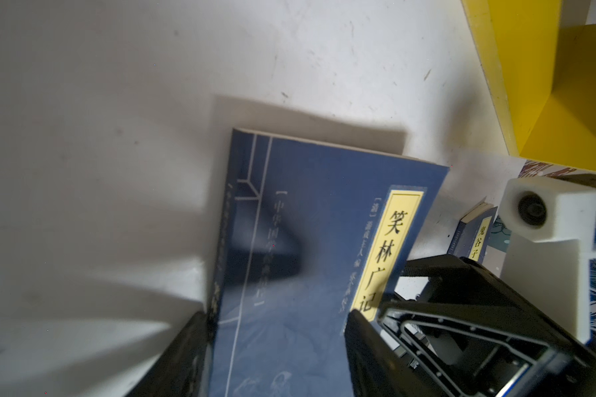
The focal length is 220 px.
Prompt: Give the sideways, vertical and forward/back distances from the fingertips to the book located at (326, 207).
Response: You'd move 0.9 inches to the right, 1.6 inches up and 0.8 inches forward.

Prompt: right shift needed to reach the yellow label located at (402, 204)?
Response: yes

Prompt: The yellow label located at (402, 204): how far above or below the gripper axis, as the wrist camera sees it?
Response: Just 1.1 inches up.

